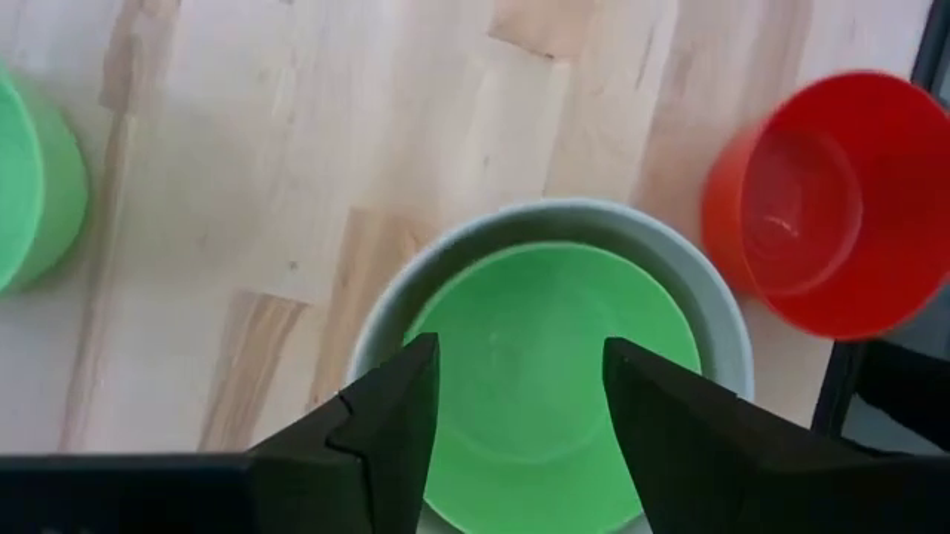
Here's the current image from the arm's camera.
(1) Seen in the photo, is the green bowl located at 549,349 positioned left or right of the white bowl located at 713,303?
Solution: left
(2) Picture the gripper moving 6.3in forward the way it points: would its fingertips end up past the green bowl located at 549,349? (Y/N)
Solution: Y
